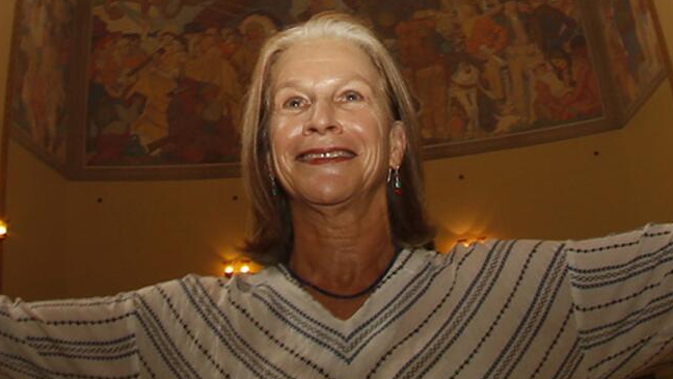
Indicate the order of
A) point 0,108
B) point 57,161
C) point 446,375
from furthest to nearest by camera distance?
point 57,161
point 0,108
point 446,375

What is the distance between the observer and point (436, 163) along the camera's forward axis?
14.8 metres

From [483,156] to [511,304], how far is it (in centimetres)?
1378

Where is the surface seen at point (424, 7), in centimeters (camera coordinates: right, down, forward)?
(166, -345, 1547)

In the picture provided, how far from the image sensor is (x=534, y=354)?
3.61 ft

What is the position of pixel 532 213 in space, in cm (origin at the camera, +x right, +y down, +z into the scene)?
(341, 41, 1438)

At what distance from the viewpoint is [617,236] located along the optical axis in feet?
3.76

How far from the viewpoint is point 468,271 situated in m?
1.17

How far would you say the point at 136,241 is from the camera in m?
14.7

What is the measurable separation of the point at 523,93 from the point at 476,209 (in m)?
2.28

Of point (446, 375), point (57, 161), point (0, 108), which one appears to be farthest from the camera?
point (57, 161)

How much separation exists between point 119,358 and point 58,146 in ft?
45.9

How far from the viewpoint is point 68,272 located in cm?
1425

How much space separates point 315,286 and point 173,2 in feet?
50.7

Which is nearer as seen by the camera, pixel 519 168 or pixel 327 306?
pixel 327 306

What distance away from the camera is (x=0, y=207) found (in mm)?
11389

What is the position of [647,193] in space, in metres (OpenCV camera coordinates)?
(5.08, 0.06, 13.49)

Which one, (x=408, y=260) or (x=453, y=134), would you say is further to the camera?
(x=453, y=134)

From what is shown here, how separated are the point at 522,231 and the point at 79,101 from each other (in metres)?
8.38

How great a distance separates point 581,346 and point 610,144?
45.5 feet

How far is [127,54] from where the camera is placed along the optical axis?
50.8ft

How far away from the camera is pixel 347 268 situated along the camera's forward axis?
127 centimetres
